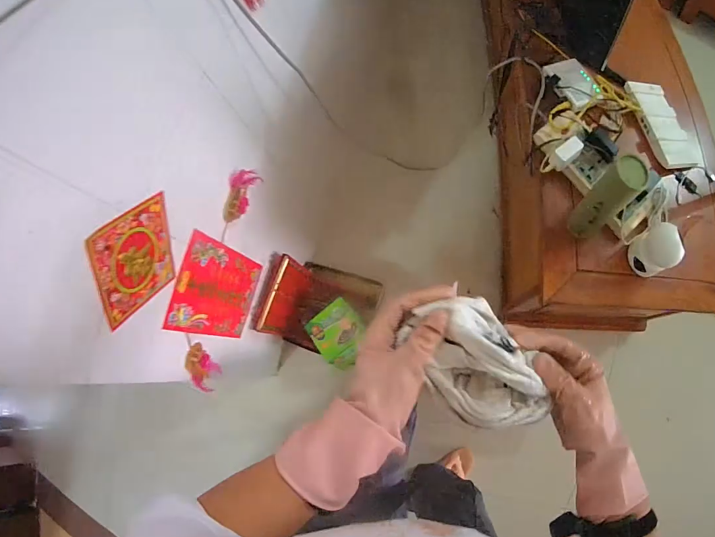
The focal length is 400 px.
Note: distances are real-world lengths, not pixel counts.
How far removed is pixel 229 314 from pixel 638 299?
826 mm

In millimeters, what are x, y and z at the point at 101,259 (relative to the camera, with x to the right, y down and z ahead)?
(-341, -16, 461)

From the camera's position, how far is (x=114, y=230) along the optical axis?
0.47 metres

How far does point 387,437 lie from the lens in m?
0.30

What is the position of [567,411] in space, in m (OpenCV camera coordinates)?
(0.188, 0.125, 0.308)

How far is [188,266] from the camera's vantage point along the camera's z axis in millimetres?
669

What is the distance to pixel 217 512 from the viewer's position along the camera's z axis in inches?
10.50

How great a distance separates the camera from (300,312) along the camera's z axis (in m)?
1.14

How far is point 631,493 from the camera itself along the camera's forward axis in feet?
0.87

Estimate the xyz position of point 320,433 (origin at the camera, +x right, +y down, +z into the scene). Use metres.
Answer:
(-0.029, 0.130, 0.299)

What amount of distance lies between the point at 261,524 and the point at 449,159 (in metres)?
1.23

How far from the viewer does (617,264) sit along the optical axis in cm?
61.2

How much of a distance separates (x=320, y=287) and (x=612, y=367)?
96.9cm

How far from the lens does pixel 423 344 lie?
12.70 inches

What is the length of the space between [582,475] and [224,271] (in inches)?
28.16

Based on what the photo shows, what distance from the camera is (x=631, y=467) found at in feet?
0.90
